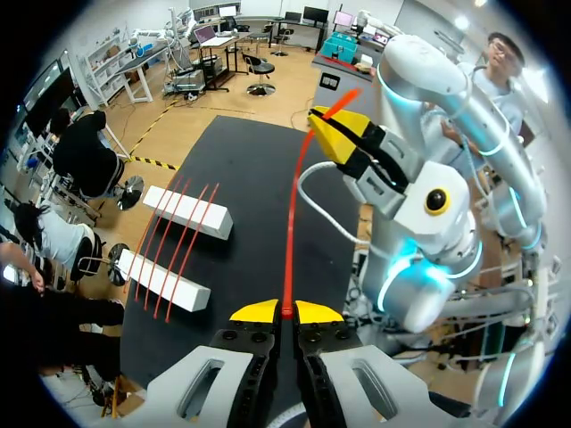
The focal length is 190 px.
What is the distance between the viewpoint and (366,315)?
1.108 meters

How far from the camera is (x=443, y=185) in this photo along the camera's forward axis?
0.425 ft

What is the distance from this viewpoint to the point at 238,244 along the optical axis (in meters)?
0.549

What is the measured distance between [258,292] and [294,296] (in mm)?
106

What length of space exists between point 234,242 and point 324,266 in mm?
282

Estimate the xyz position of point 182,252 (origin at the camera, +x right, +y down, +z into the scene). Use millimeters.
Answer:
(-333, 99, 512)

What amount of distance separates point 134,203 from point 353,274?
1950 mm

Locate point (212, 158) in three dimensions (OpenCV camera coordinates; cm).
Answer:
(-29.3, -23.7, 64.8)

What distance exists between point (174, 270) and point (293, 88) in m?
2.561

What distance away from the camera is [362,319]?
3.568 feet

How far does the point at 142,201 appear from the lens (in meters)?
1.331

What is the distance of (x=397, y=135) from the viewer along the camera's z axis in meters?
0.150

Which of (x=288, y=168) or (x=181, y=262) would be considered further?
(x=288, y=168)

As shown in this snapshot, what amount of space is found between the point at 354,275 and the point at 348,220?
0.733 metres

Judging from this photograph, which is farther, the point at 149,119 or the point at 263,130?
the point at 149,119

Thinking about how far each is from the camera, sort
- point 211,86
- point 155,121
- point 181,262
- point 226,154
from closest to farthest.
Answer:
point 181,262 → point 226,154 → point 155,121 → point 211,86

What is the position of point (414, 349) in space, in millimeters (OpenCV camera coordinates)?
(754, 780, 758)

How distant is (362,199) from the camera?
0.569 ft

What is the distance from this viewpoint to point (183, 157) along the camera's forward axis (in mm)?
1535

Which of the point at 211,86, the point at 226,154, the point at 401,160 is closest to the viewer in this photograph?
the point at 401,160

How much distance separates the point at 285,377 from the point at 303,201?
56.9 centimetres

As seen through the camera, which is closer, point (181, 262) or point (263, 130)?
point (181, 262)

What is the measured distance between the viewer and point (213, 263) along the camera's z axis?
1.700ft
